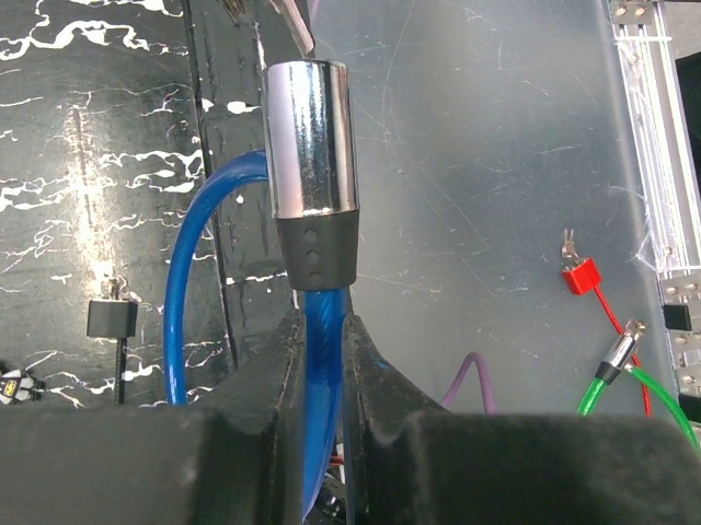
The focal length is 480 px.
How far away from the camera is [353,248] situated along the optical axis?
0.433ft

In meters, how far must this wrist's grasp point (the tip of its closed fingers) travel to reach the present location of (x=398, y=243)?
0.344

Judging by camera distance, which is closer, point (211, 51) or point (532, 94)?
point (211, 51)

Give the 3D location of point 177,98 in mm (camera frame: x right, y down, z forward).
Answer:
(-162, -153, 437)

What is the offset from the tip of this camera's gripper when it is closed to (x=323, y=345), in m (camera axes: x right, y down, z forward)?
(0.001, 0.004, -0.016)

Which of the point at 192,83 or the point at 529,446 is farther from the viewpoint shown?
the point at 192,83

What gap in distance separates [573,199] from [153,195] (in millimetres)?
454

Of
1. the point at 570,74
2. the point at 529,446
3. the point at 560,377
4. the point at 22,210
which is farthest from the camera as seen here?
the point at 570,74

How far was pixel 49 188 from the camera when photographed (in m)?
0.398

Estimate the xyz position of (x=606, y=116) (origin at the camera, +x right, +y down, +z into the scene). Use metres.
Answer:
(0.307, -0.176, 0.580)

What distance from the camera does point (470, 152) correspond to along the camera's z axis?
52.0cm

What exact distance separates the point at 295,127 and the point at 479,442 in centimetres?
10.1

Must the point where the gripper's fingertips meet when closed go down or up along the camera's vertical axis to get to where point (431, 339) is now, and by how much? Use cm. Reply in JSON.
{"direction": "down", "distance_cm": 6.0}

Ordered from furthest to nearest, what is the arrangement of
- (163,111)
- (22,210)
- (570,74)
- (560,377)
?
(570,74) → (560,377) → (163,111) → (22,210)

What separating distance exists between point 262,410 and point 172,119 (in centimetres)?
42.0

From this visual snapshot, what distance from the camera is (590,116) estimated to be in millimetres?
573

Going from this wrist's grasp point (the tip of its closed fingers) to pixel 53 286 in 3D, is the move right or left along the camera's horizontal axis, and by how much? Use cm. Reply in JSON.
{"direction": "left", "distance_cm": 24.6}

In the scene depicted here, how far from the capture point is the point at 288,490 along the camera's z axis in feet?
0.287

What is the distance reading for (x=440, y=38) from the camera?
523mm

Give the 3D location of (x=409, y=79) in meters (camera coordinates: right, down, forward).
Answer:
(0.062, -0.195, 0.507)

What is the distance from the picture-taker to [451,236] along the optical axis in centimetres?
50.4

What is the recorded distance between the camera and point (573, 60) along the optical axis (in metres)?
0.574

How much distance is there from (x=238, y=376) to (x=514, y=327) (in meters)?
0.471

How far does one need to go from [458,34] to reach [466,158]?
5.56 inches

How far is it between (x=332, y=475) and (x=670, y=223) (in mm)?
504

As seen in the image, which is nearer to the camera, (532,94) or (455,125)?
(455,125)

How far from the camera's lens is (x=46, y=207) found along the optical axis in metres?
0.396
